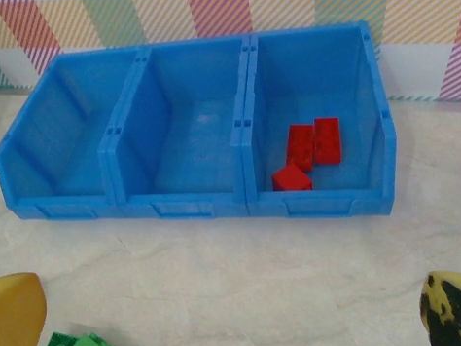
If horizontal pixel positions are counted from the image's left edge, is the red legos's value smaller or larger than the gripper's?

Larger

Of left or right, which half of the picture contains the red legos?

Right

